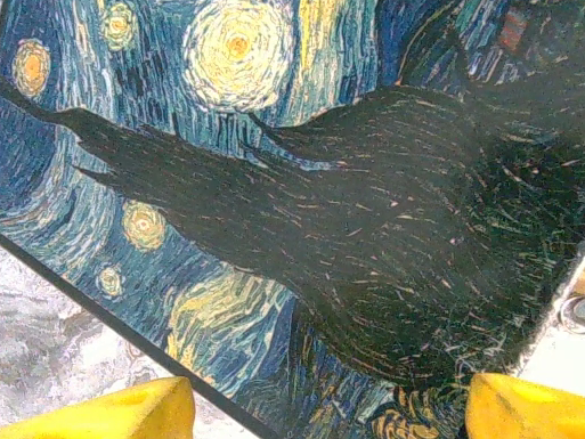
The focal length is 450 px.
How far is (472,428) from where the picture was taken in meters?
0.09

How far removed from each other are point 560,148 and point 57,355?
0.28 meters

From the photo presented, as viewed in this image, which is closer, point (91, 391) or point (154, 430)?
point (154, 430)

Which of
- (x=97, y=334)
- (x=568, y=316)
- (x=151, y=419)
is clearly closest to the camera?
(x=151, y=419)

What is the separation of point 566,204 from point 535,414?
0.04m

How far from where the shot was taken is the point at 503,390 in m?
0.08

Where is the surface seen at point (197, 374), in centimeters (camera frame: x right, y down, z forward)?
(-2.9, 4.7, 13.5)

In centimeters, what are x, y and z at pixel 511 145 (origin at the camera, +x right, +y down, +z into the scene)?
(4.8, -1.6, 9.5)

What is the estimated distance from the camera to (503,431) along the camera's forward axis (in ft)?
0.24

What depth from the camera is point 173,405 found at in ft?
0.27

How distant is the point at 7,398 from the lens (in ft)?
0.95

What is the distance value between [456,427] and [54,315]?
0.24m

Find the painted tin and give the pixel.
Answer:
(295, 152)

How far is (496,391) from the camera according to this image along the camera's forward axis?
0.252 feet

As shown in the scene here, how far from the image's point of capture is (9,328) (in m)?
0.28

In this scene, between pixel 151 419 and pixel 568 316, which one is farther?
pixel 568 316

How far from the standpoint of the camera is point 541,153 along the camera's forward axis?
0.09 meters

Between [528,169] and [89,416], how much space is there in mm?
97
